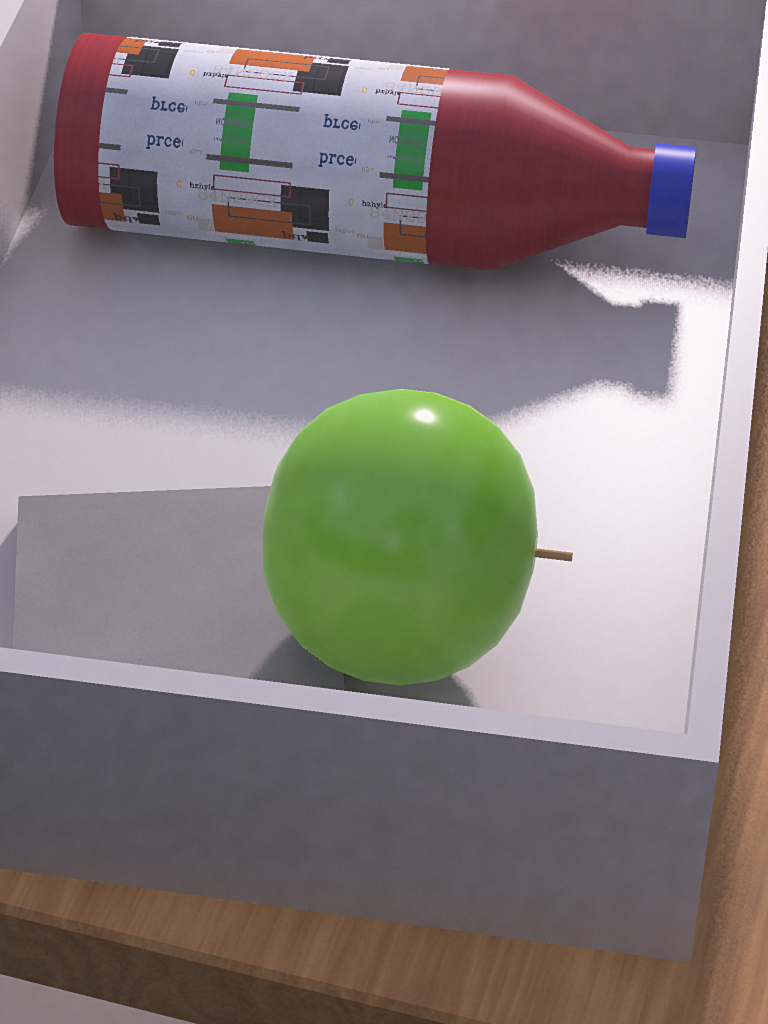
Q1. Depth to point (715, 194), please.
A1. 0.936 m

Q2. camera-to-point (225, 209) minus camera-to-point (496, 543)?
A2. 0.173 m

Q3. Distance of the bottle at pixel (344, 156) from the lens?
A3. 0.861 m

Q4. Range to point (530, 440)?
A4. 0.836 m

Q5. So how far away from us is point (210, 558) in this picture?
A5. 0.780 m

